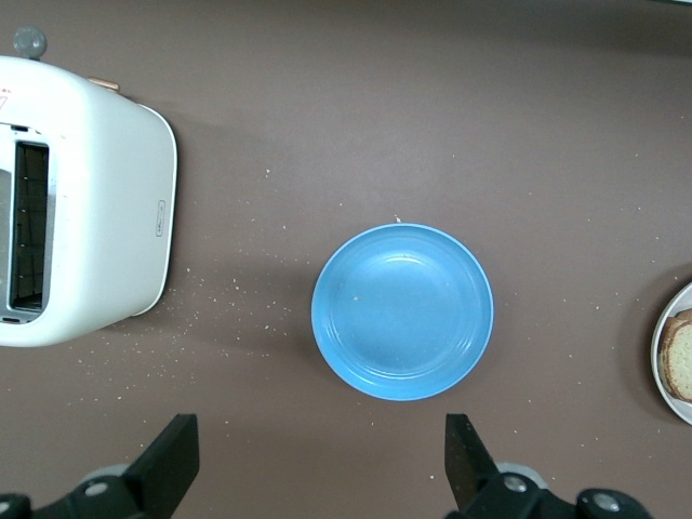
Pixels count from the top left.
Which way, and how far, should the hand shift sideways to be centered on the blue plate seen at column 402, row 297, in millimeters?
Right by 70 millimeters
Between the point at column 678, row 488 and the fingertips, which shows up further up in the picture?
The fingertips
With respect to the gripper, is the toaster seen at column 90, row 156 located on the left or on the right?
Left
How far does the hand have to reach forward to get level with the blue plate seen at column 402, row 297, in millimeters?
~313 millimeters
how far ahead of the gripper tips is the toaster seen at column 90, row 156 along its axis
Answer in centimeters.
~16 centimeters
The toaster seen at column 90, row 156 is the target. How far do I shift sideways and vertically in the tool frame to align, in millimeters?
Left by 186 millimeters and up by 130 millimeters
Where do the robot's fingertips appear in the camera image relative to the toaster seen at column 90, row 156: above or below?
Below
